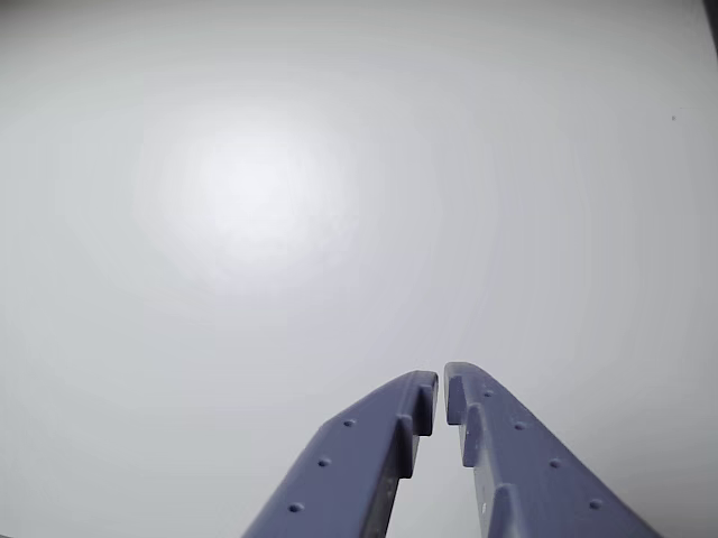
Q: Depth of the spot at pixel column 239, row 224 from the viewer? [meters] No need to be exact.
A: 0.31 meters
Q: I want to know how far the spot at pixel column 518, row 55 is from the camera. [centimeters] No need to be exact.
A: 32 centimeters
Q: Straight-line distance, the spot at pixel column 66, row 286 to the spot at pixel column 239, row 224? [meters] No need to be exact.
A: 0.11 meters
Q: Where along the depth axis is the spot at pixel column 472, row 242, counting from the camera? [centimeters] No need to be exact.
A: 31 centimeters
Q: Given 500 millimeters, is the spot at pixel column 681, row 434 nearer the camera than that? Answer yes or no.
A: yes
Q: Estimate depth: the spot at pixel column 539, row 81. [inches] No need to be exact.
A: 13 inches
